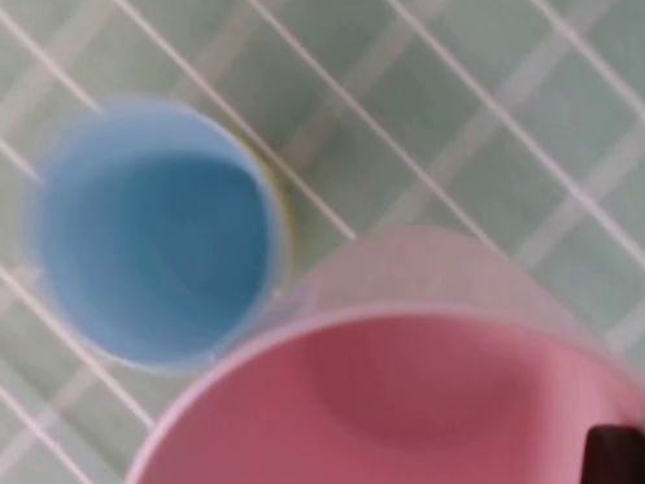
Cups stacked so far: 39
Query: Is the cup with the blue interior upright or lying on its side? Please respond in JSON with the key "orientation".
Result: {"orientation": "upright"}
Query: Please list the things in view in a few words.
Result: Blue cup, pink cup, checked surface
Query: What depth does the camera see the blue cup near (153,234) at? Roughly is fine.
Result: Roughly 31 cm
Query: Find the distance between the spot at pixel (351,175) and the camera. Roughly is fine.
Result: Roughly 33 cm
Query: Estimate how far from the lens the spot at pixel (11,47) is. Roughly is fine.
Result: Roughly 34 cm
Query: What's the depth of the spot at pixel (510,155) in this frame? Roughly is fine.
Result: Roughly 33 cm
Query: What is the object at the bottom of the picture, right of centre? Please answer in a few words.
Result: A pink cup
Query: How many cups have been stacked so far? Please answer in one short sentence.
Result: So far, 39 cups have been stacked.
